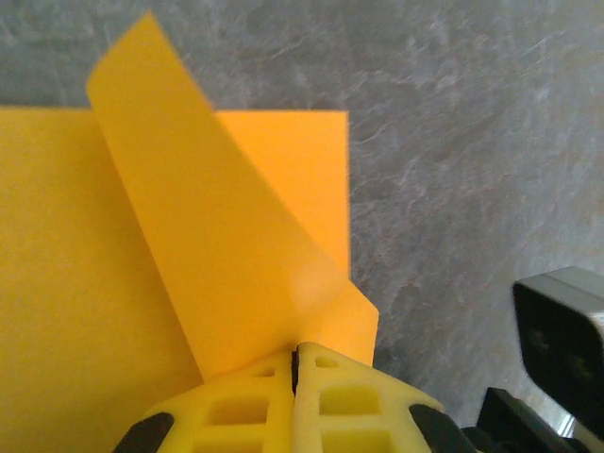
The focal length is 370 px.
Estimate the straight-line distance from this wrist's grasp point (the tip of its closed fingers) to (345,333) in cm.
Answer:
1.6

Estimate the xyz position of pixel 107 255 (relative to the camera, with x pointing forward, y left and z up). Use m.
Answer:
(0.065, 0.033, -0.005)

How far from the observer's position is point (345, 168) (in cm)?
11.1

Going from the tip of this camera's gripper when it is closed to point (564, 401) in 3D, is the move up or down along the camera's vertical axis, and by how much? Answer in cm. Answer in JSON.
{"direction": "down", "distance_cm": 2.3}

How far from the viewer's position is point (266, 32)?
0.292ft

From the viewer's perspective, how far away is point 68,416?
66 mm

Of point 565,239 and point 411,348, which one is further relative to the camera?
point 565,239

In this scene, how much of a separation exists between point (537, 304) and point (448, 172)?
0.06 metres

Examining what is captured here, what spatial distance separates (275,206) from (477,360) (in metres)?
0.19

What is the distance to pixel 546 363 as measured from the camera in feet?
0.41

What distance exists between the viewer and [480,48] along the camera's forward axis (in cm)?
17.0

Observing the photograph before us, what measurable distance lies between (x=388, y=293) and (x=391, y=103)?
0.07 metres

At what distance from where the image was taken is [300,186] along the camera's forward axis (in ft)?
0.31

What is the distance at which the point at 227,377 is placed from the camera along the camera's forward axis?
0.07m

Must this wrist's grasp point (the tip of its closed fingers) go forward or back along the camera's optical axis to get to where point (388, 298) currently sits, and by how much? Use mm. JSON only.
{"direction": "forward", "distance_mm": 45}

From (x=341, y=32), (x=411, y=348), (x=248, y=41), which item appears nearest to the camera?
(x=248, y=41)

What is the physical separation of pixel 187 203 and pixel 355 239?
6.8 centimetres

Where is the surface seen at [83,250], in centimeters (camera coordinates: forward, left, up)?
(6.3, 3.6, -0.4)

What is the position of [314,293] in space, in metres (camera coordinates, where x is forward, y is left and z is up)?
(0.090, -0.004, -0.016)

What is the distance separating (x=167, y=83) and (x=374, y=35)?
8.0 centimetres

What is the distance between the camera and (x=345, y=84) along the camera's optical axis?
0.11m

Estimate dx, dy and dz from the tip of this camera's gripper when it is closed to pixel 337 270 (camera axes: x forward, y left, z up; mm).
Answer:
(5, -9, 23)

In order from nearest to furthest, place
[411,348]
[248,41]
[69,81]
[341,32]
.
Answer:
1. [69,81]
2. [248,41]
3. [341,32]
4. [411,348]

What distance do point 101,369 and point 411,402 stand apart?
5.5cm

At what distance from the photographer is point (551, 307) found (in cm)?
11.7

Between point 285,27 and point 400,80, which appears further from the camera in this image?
point 400,80

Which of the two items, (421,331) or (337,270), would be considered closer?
(337,270)
